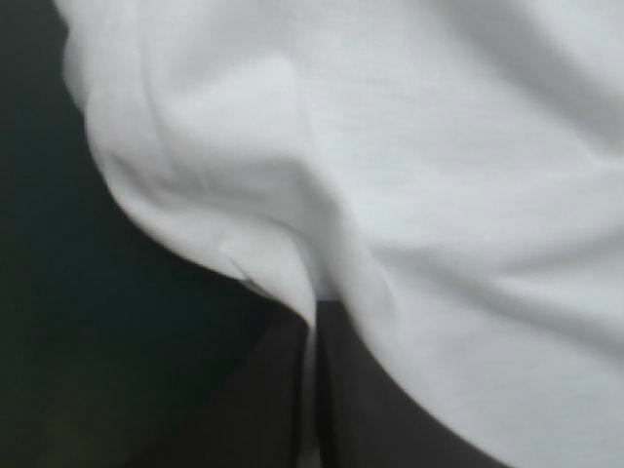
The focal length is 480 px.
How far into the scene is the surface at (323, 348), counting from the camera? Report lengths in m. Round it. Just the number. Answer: 0.09
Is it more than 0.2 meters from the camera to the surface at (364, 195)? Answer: no
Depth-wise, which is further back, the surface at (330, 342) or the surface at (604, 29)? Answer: surface at (604, 29)
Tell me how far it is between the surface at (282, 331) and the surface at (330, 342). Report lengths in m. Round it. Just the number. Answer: 0.01
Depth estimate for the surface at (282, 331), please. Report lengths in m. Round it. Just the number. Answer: 0.10
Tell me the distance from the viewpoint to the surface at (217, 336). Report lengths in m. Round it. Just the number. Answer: 0.12
